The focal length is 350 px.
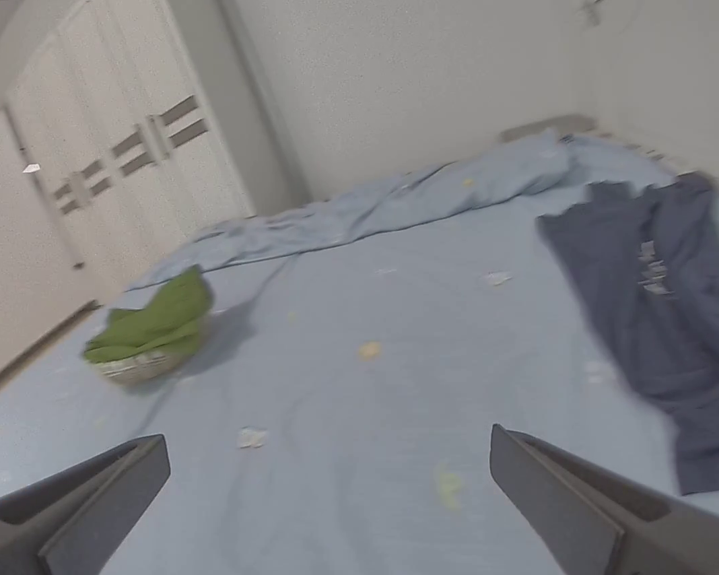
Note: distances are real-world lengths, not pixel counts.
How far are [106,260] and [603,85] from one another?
282.6 cm

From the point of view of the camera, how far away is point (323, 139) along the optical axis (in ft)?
6.069

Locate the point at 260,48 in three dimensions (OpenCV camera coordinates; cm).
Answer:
(-52.0, -132.3, 163.0)

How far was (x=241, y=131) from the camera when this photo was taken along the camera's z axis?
1.589 meters

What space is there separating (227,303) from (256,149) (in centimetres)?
118.6

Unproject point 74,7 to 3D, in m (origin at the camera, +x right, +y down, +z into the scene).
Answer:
(-1.477, -1.492, 1.136)

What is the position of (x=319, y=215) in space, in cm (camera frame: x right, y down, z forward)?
(-12.2, -22.0, 105.7)

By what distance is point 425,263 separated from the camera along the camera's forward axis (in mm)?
670

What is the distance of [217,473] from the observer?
1.179ft

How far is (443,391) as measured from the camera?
383 millimetres

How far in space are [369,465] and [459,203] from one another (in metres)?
0.683

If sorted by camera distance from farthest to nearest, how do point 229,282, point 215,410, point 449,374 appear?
point 229,282
point 215,410
point 449,374

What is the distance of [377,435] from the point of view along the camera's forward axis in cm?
35.6

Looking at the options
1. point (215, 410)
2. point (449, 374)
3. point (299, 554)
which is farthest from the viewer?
point (215, 410)

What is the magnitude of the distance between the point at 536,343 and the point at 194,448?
1.473ft

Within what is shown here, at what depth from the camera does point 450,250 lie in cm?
69.0

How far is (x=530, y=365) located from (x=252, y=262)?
861mm

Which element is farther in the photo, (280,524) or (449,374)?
(449,374)

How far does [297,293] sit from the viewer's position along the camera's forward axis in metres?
0.739

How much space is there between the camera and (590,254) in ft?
1.596

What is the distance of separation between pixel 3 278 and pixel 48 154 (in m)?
1.239

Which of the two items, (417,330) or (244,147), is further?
(244,147)

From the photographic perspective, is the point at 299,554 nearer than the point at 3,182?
Yes
